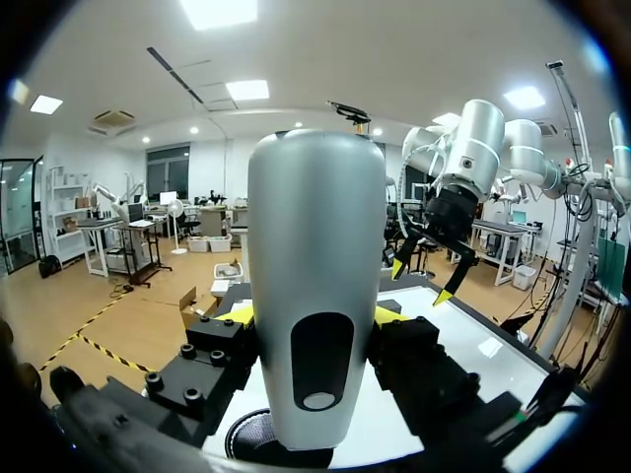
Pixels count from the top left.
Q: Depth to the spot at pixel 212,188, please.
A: Around 4.88m
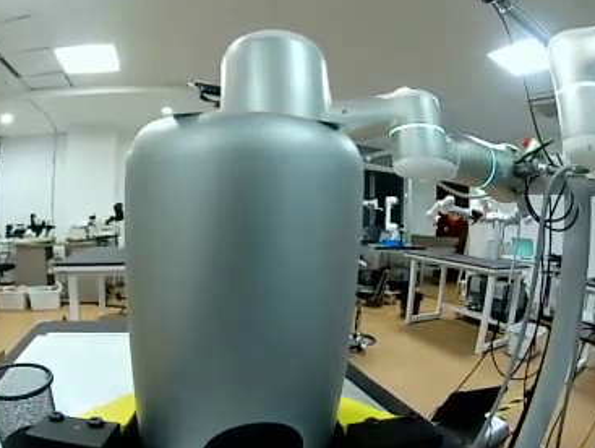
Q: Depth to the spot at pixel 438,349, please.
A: Around 2.70m
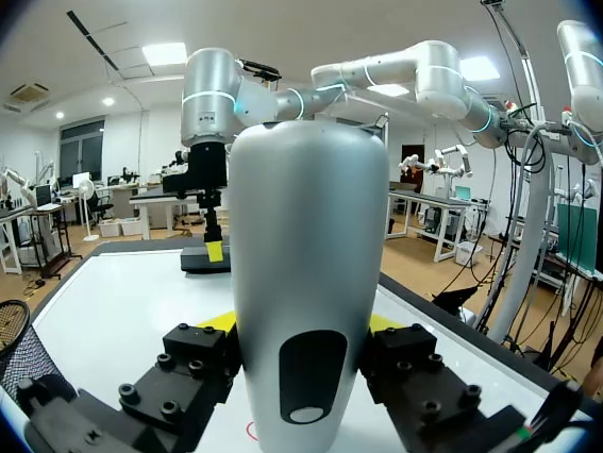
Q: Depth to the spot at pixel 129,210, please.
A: Around 3.01m
